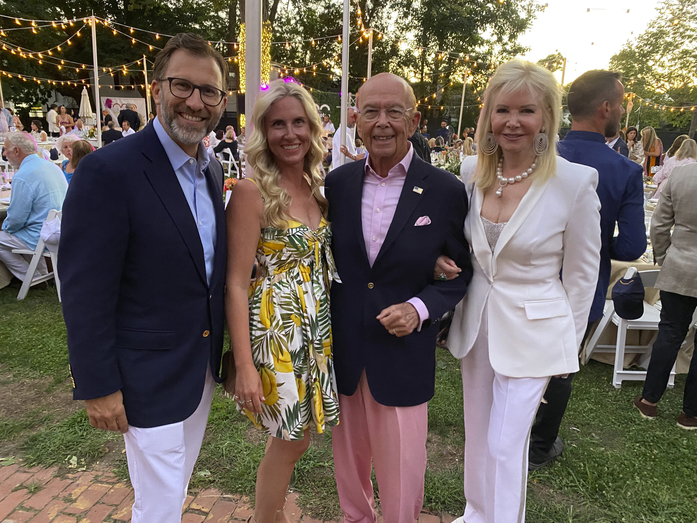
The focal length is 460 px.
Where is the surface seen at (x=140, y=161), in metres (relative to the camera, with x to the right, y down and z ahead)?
(-0.72, -0.35, 1.61)

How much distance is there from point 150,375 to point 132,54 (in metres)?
31.7

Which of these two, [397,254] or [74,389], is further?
[397,254]

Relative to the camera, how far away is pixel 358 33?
27.7 metres

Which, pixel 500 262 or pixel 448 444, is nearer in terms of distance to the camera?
pixel 500 262

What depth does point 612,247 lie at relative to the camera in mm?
2828

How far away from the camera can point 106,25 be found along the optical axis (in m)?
18.8

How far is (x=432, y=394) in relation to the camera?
2.17 metres

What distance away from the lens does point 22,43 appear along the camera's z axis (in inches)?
976

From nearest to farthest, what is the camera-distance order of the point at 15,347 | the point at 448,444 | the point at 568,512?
the point at 568,512, the point at 448,444, the point at 15,347

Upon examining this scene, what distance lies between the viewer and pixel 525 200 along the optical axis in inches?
78.7

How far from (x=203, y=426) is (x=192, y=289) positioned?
66cm

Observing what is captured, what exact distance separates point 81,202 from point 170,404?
780mm

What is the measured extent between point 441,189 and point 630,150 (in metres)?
13.0

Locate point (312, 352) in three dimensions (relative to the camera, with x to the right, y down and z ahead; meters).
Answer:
(-0.15, 0.40, 2.02)

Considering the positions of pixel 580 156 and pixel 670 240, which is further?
pixel 670 240

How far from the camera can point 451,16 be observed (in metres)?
28.1

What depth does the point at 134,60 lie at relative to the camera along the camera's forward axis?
27969 millimetres

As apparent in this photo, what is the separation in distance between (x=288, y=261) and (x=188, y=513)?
64.5 inches

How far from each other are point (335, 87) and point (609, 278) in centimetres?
3079

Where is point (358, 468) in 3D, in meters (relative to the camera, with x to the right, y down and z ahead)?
(0.05, 1.05, 2.34)

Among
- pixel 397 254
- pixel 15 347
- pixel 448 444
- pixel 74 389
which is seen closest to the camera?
pixel 74 389

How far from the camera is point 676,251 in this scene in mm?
3541
